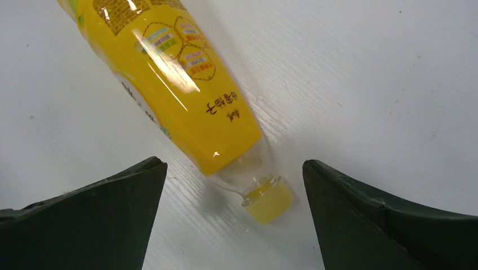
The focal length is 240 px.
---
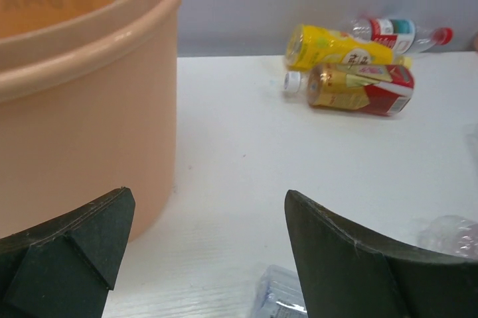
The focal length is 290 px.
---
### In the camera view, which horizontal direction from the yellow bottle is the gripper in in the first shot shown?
right

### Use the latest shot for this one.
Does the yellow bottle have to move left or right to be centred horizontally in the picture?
left

